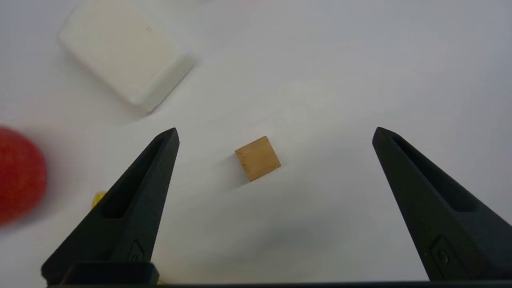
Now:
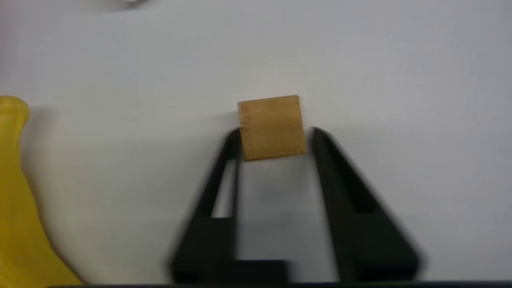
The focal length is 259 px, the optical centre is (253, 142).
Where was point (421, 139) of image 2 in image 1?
[358, 128]
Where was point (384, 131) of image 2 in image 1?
[334, 131]
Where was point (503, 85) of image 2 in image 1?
[393, 80]
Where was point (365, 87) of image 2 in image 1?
[313, 109]
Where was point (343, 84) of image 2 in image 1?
[299, 111]
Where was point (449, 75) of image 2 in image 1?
[360, 84]
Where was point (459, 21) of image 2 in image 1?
[354, 51]
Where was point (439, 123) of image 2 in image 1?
[365, 115]
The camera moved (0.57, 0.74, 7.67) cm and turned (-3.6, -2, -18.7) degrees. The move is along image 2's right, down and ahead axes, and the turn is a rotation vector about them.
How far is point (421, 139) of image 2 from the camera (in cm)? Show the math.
Match in image 1: (358, 128)
Lens distortion: small
With the camera's turn undone = (358, 128) rotated by (3.6, 2, 18.7) degrees = (370, 148)
Disparity in x = 370 - 421 = -51 px
Pixels from centre = 370 - 253 = 117 px
Depth = (focal length * move right - pixels from centre * move ahead) / disparity = (259 * 0.57 - 117 * 7.67) / (-51) = (147.63 - 897.39) / (-51) = -749.76 / (-51) = 14.7 cm
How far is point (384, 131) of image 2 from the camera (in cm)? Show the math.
Match in image 1: (334, 131)
Lens distortion: small
With the camera's turn undone = (334, 131) rotated by (3.6, 2, 18.7) degrees = (346, 143)
Disparity in x = 346 - 384 = -38 px
Pixels from centre = 346 - 253 = 93 px
Depth = (focal length * move right - pixels from centre * move ahead) / disparity = (259 * 0.57 - 93 * 7.67) / (-38) = (147.63 - 713.31) / (-38) = -565.68 / (-38) = 14.9 cm
